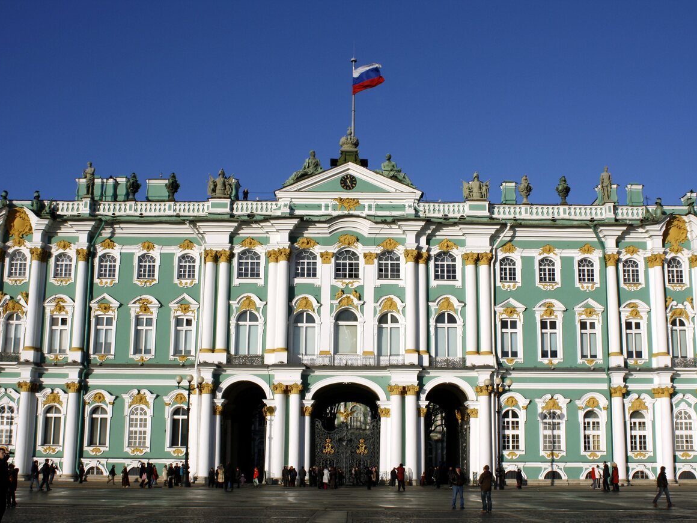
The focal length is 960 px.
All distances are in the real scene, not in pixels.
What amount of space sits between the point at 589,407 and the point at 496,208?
46.0ft

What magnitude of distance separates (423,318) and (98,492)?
75.1 feet

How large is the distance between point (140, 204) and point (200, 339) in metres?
10.2

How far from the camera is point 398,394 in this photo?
58316 mm

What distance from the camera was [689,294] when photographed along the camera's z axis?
61.7 m

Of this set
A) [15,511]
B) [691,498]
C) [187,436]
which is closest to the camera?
[15,511]

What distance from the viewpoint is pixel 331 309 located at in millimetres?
60686

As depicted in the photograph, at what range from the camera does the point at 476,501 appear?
1670 inches

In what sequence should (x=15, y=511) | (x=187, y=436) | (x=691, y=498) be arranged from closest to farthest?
(x=15, y=511), (x=691, y=498), (x=187, y=436)

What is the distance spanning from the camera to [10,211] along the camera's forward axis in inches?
2440

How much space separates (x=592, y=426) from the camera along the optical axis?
196 ft

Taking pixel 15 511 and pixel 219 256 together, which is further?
pixel 219 256

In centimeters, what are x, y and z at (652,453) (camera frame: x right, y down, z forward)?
(1873, 1184, 5912)

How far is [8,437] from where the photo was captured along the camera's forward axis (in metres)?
59.8

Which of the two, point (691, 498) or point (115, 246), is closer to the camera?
point (691, 498)

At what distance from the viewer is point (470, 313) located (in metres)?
60.5

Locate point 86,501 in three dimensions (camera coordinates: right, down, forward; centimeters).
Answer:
(-1057, 968, 3861)

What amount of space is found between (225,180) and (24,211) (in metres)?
13.1

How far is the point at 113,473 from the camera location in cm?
5751

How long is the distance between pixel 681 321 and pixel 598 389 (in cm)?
724

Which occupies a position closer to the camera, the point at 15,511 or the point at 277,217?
the point at 15,511

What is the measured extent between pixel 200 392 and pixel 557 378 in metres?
22.2

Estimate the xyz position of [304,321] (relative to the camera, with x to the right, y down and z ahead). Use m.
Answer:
(-2.77, 3.80, 60.90)
